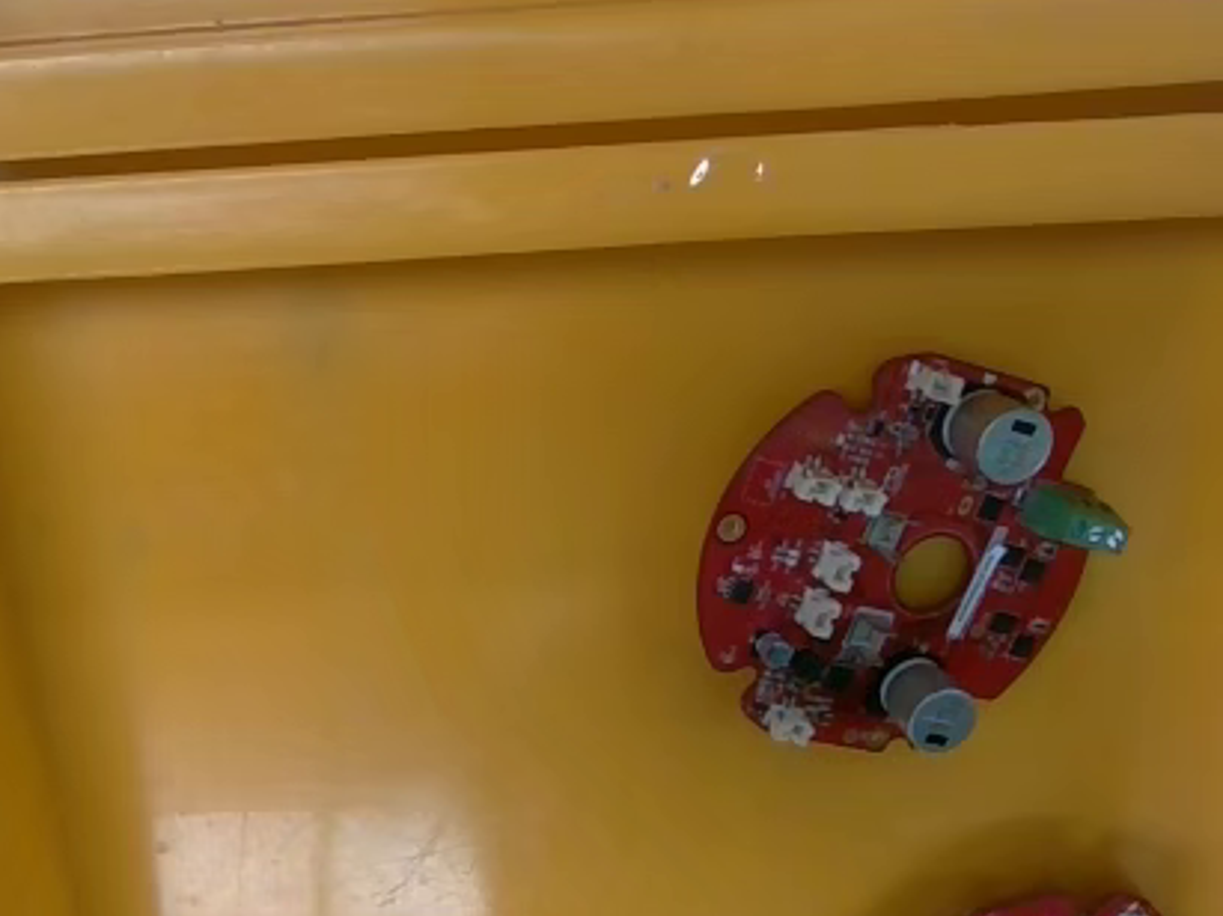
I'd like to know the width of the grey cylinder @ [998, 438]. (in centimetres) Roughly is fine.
approx. 2 cm
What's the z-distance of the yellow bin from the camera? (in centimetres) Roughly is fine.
approx. 26 cm
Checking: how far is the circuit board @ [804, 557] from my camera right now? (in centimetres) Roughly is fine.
approx. 25 cm
